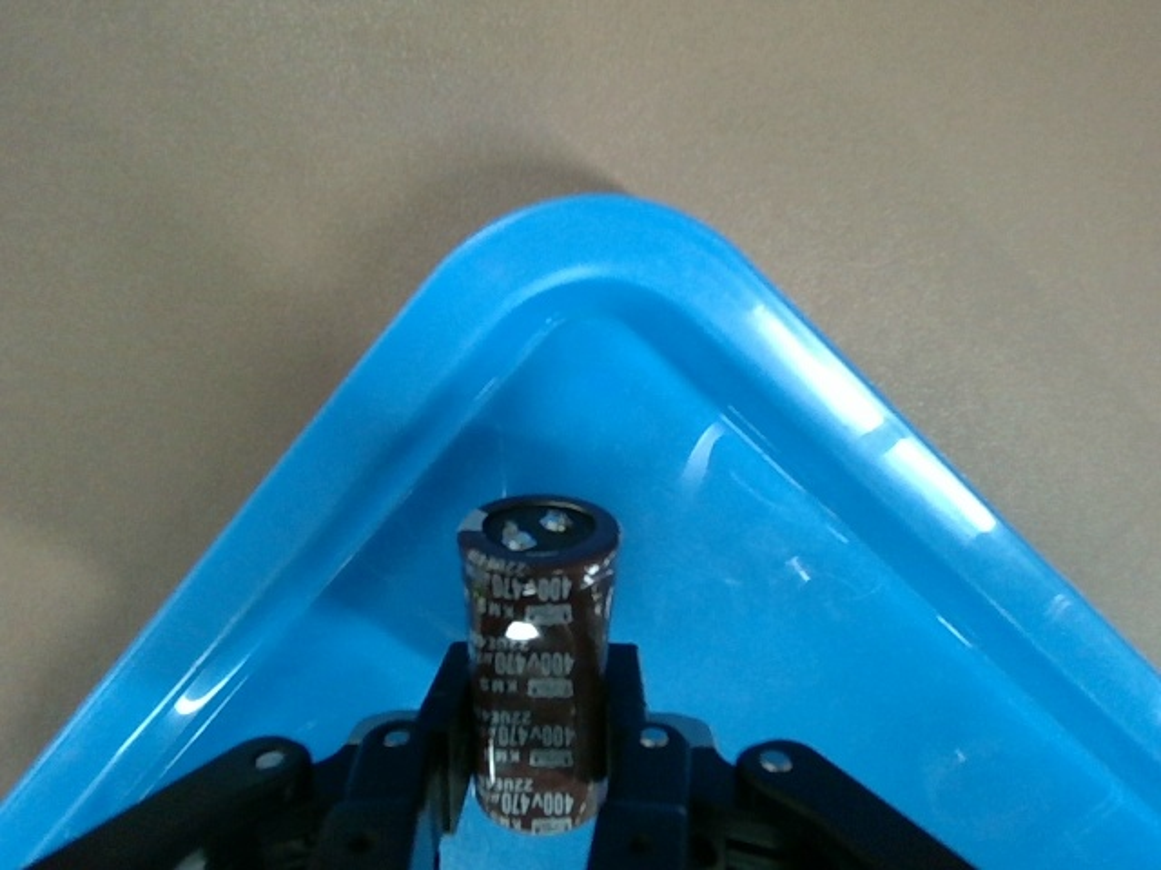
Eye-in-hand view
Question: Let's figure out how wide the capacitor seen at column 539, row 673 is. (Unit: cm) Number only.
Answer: 2.5

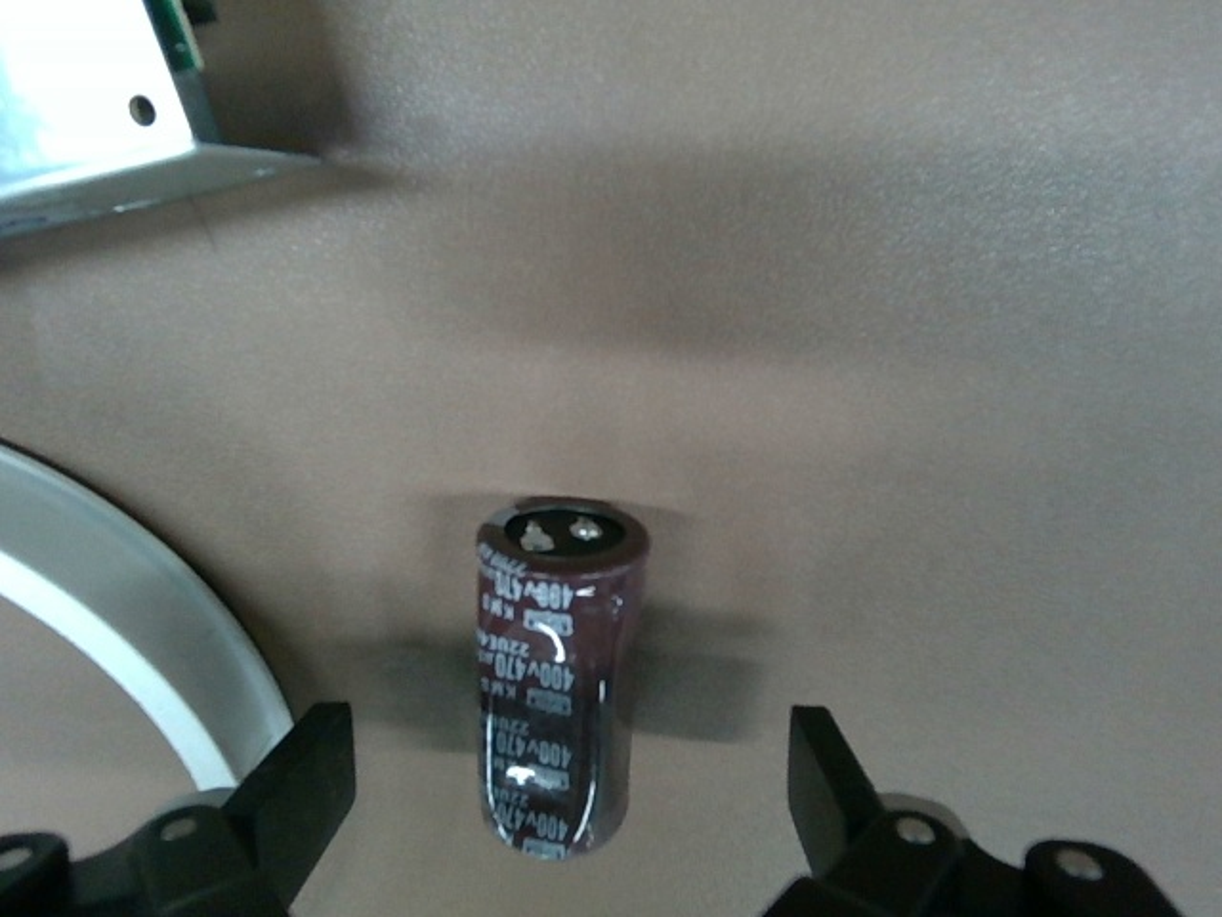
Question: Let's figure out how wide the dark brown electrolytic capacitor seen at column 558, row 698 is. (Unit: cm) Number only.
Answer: 2.6

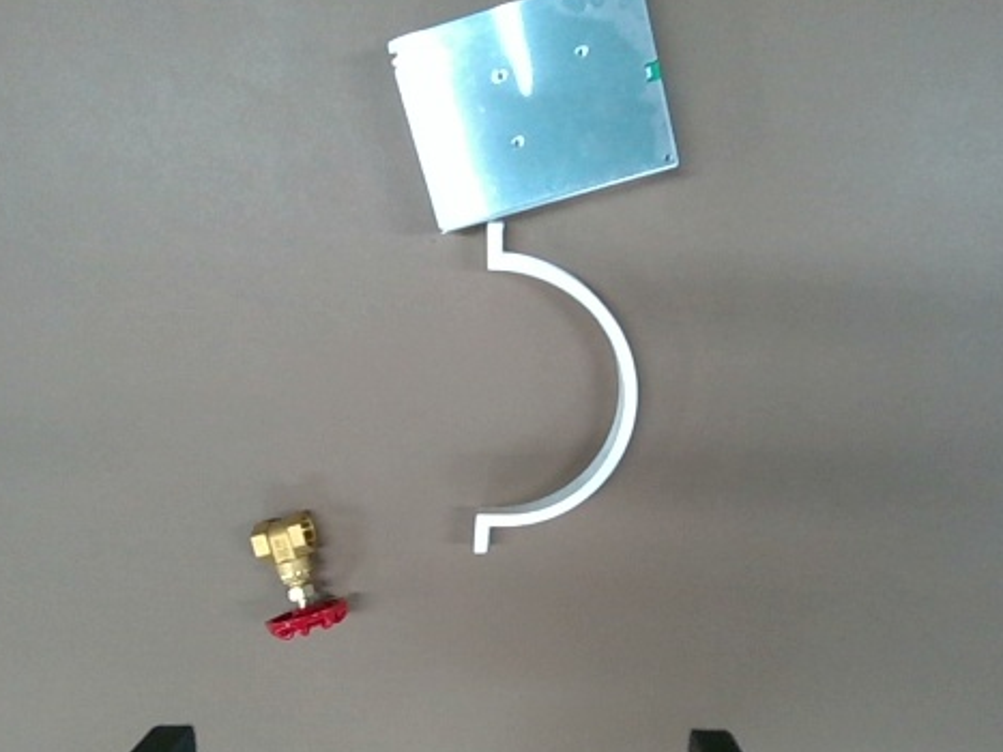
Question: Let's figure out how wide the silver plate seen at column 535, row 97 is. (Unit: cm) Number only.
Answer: 13.0

